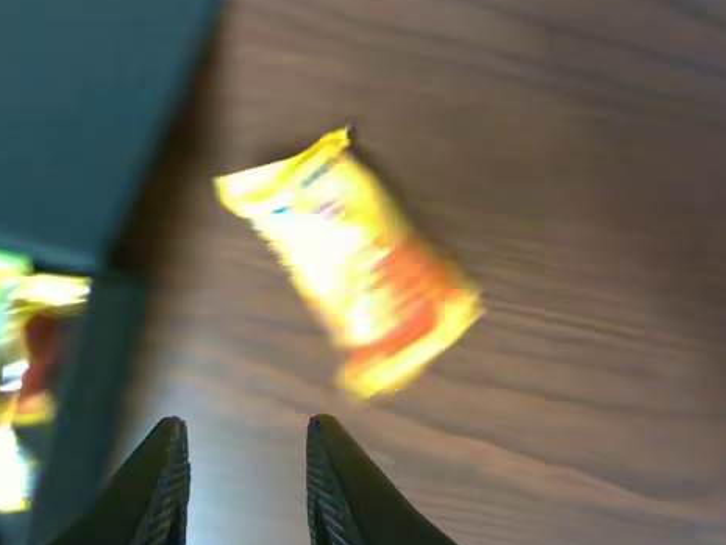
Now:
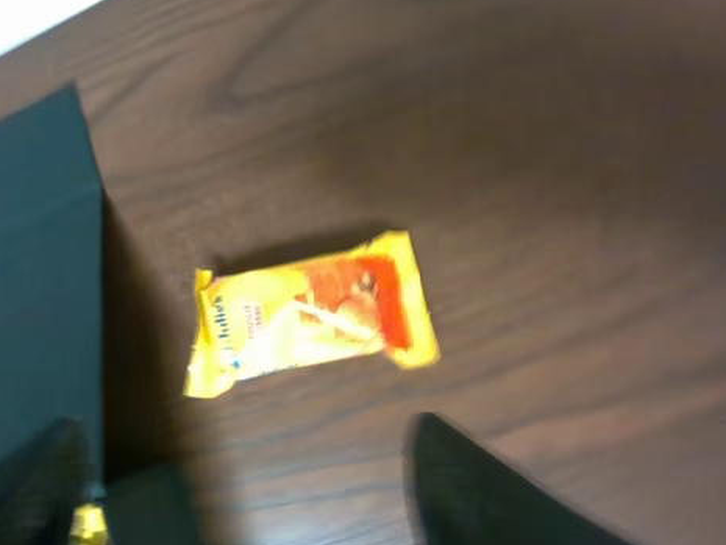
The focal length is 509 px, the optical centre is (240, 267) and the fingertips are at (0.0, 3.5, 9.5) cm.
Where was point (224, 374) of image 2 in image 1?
[261, 206]
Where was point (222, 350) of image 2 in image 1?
[284, 193]
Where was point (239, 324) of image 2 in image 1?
[318, 197]
